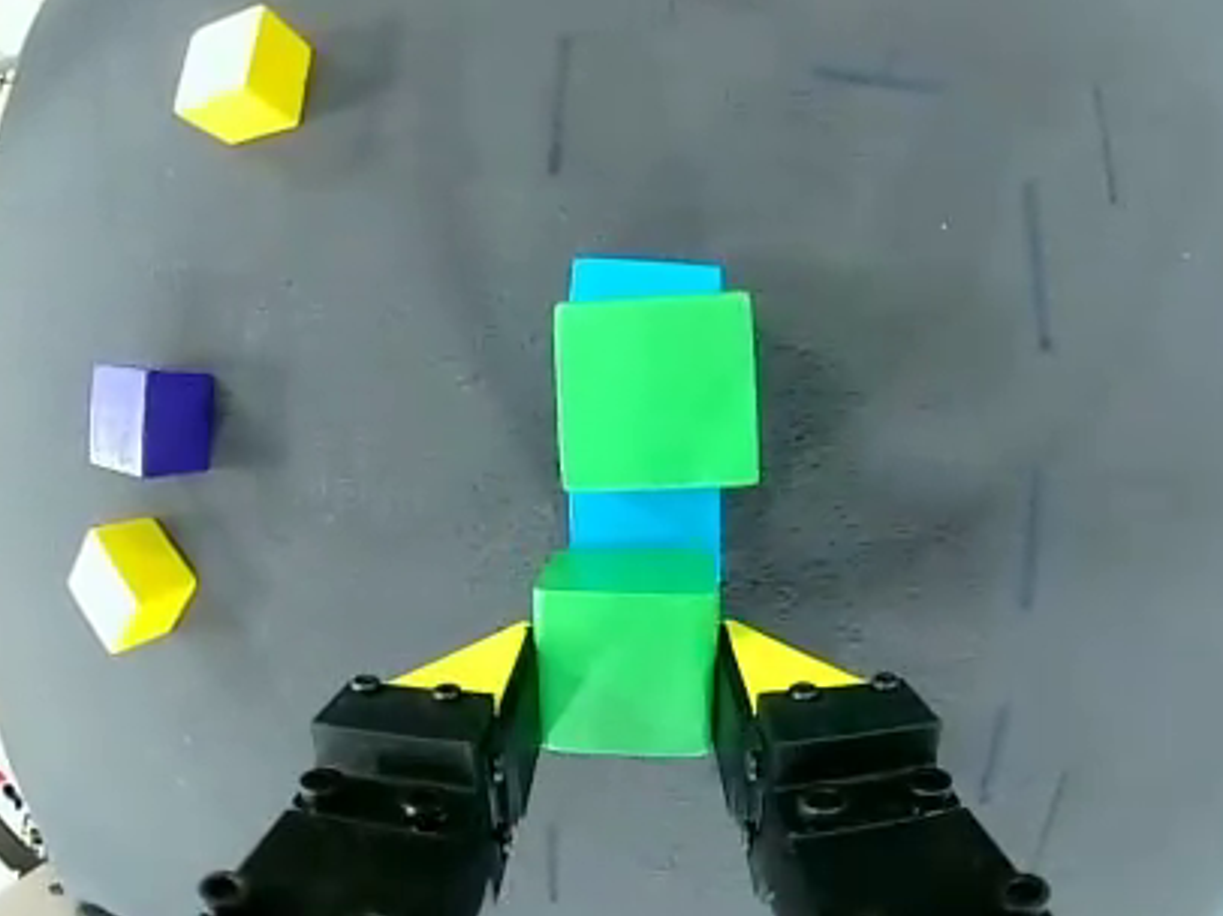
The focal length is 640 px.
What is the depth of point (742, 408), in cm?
9.4
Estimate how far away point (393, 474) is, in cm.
15.7
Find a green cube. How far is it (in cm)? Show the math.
Position in the image: (652, 369)
Opposite edges: (560, 396), (755, 389)
Size in the image = sqrt((755 - 560)^2 + (396 - 389)^2) = 195 px
Physical size: about 2.9 cm
Depth = focal length * physical size / size in the image = 640 * 2.9 / 195 = 9.5 cm
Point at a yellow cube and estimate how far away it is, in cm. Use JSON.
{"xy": [245, 73], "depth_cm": 13.2}
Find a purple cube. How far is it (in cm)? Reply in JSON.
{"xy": [152, 420], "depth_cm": 13.6}
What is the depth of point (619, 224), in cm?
15.3
